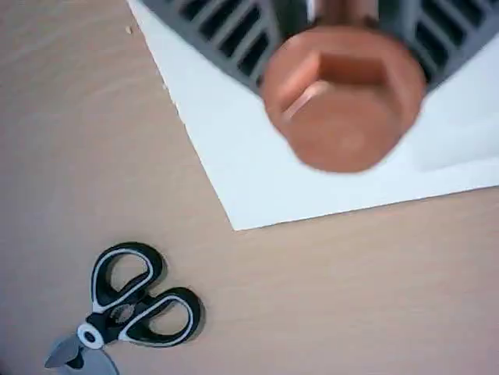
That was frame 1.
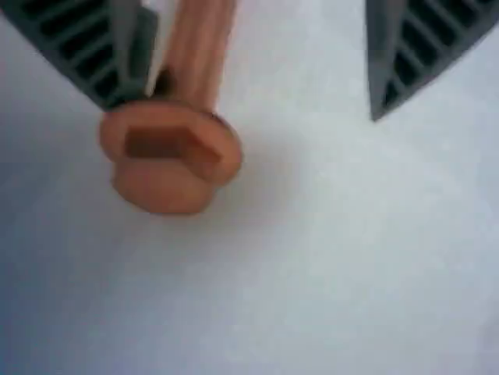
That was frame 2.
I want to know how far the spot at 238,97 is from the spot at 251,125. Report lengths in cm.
1.2
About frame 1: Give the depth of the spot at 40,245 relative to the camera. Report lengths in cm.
28.4
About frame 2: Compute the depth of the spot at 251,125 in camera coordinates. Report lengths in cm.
13.8
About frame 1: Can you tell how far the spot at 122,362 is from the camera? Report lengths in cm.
27.5
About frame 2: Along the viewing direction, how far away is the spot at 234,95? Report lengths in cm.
13.6
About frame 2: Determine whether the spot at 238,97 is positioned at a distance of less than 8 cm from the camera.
no
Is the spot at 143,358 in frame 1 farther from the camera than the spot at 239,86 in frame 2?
yes
